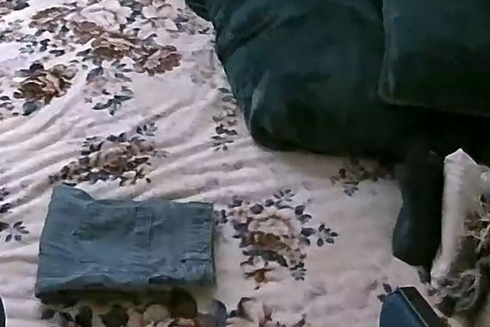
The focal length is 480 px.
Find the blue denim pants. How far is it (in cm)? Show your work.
Pixel: (128, 243)
Opposite edges: (39, 243), (214, 249)
Apparent size = sqrt((214 - 39)**2 + (249 - 243)**2) = 175 px
True size ~ 33.3 cm
Depth = focal length * true size / apparent size = 480 * 33.3 / 175 = 91.3 cm
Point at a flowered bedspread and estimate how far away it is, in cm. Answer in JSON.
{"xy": [8, 133], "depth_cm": 115.1}
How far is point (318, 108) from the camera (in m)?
1.009
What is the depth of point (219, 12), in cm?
142.2
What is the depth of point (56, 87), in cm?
128.5
